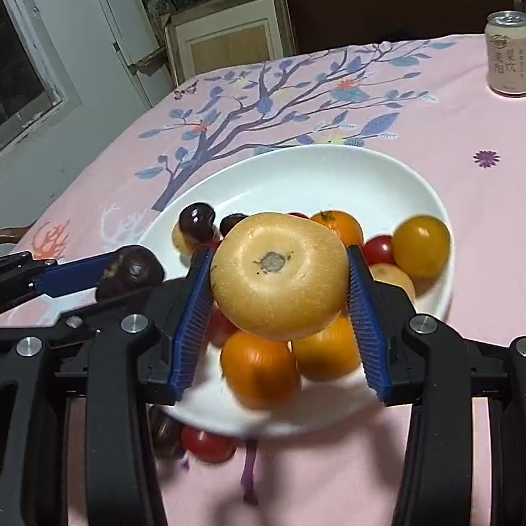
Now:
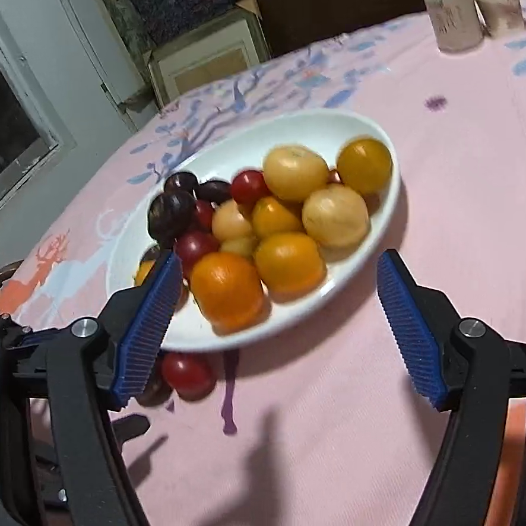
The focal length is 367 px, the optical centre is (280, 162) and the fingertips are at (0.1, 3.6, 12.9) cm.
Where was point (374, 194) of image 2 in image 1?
[426, 278]
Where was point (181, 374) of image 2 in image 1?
[198, 443]
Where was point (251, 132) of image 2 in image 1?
[281, 154]
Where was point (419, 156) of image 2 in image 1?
[465, 219]
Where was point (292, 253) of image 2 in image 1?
[332, 340]
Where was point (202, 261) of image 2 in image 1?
[234, 337]
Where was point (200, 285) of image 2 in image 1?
[228, 360]
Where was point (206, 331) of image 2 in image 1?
[228, 406]
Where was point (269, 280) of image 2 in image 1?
[302, 359]
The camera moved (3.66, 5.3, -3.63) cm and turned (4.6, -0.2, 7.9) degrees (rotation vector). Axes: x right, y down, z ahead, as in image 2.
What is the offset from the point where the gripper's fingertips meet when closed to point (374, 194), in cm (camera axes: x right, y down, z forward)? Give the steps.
Same point in image 1: (426, 278)
Lens distortion: too large to triangulate
Depth ≈ 23.5 cm
Right of the camera ≈ 6.2 cm
Down from the camera ≈ 2.1 cm
Offset = (right, down, depth) - fingertips = (6.2, 2.1, 23.5) - (0.1, 3.6, 12.9) = (6.1, -1.5, 10.6) cm
Between the fingers? no
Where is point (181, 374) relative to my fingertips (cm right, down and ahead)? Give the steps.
Same point in image 1: (198, 443)
Lens distortion: too large to triangulate
Depth ≈ 18.0 cm
Right of the camera ≈ -5.7 cm
Down from the camera ≈ 12.2 cm
Offset = (right, down, depth) - fingertips = (-5.7, 12.2, 18.0) - (0.1, 3.6, 12.9) = (-5.8, 8.6, 5.1) cm
Between the fingers? no
